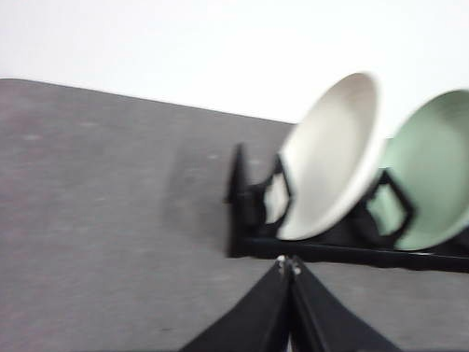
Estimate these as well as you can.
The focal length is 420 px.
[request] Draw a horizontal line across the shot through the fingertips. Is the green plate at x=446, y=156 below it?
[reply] no
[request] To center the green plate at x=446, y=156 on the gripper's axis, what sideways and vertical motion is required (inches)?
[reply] right by 7.6 / down by 3.0
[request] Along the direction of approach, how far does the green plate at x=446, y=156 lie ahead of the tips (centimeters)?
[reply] 38.3
